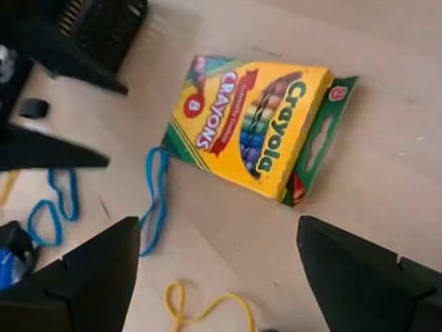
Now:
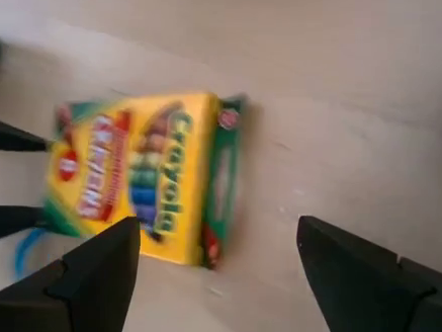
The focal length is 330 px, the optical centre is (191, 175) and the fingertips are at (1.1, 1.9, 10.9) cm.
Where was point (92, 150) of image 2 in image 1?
[217, 97]
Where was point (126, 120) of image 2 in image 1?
[252, 79]
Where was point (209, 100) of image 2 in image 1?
[326, 77]
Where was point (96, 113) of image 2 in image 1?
[228, 69]
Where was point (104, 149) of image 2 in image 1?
[227, 98]
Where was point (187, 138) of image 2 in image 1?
[299, 102]
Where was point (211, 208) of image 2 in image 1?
[302, 161]
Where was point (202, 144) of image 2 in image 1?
[311, 109]
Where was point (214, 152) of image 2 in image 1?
[316, 118]
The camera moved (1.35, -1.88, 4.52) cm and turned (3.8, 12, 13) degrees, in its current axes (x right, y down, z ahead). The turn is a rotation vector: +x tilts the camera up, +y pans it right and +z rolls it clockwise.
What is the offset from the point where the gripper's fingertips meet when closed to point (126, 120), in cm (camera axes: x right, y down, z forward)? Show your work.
In image 1: (252, 79)
Lens distortion: small
Without the rotation = (252, 79) rotated by (-3.8, -12, -13) degrees = (162, 100)
Disparity in x = 162 - 126 = 36 px
Pixels from centre = 162 - 191 = -29 px
Depth = (focal length × move right - pixels from centre × move ahead) / disparity = (330 × 1.35 - (-29) × 4.52) / 36 = (445.5 - (-131.08)) / 36 = 576.58 / 36 = 16.0 cm
Right of the camera = (x - centre x) × depth / focal length = (126 - 191) × 16.0 / 330 = -3.2 cm
Down from the camera = (y - centre y) × depth / focal length = (120 - 175) × 16.0 / 330 = -2.7 cm
Offset = (right, down, depth) - fingertips = (-3.2, -2.7, 16.0) - (1.1, 1.9, 10.9) = (-4.3, -4.6, 5.1) cm
Between the fingers? no
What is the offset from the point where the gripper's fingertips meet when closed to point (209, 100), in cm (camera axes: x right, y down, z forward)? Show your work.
In image 1: (326, 77)
Lens distortion: small
Without the rotation = (326, 77) rotated by (-3.8, -12, -13) degrees = (229, 87)
Disparity in x = 229 - 209 = 20 px
Pixels from centre = 229 - 191 = 38 px
Depth = (focal length × move right - pixels from centre × move ahead) / disparity = (330 × 1.35 - 38 × 4.52) / 20 = (445.5 - 171.76) / 20 = 273.74 / 20 = 13.7 cm
Right of the camera = (x - centre x) × depth / focal length = (209 - 191) × 13.7 / 330 = 0.7 cm
Down from the camera = (y - centre y) × depth / focal length = (100 - 175) × 13.7 / 330 = -3.1 cm
Offset = (right, down, depth) - fingertips = (0.7, -3.1, 13.7) - (1.1, 1.9, 10.9) = (-0.4, -5.0, 2.8) cm
Between the fingers? no
